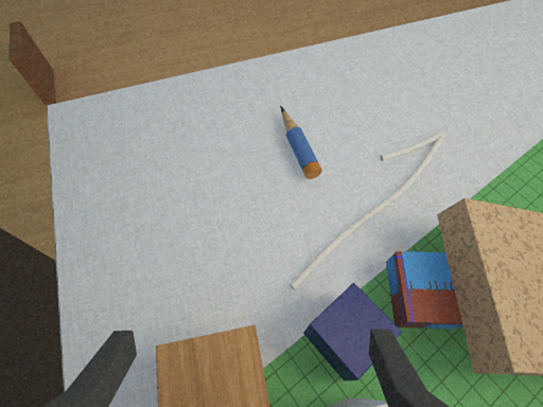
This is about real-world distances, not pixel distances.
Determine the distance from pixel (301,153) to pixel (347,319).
approximately 16.2 cm
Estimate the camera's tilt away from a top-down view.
approximately 28°
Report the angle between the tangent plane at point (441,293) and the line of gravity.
approximately 90°
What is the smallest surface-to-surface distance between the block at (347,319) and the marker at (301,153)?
approximately 11.3 cm
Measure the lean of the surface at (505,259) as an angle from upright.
approximately 75°
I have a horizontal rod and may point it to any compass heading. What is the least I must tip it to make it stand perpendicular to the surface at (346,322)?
approximately 90°
